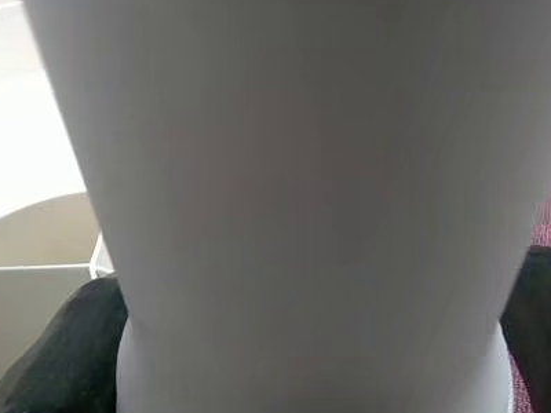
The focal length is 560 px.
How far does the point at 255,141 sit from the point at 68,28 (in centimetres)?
1.9

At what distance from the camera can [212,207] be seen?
5.2 cm

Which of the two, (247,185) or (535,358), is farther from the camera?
(535,358)

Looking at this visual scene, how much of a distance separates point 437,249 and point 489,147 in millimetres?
11

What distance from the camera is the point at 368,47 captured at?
0.141 ft

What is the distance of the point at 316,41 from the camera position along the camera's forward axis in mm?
43

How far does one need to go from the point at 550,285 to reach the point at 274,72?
5.1 cm

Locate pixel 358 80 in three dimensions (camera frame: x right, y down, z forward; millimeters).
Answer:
(7, -10, 44)

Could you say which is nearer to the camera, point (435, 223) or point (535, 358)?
point (435, 223)

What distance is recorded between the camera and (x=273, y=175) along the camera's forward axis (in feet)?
0.16

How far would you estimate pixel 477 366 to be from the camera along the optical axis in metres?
0.06

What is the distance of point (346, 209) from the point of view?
4.9 cm

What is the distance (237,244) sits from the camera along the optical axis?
5.3 cm

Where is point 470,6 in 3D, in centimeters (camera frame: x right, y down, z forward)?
(1.4, -1.5, 4.2)

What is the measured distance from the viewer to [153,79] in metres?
0.05

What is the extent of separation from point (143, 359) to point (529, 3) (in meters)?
0.05

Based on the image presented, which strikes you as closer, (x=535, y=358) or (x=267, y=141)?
(x=267, y=141)

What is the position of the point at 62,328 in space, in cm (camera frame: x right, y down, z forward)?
(-2.7, 1.5, 7.0)

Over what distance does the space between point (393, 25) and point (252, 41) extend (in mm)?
11

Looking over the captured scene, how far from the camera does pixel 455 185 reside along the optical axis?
0.05 metres

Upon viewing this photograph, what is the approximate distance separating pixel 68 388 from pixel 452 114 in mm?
49
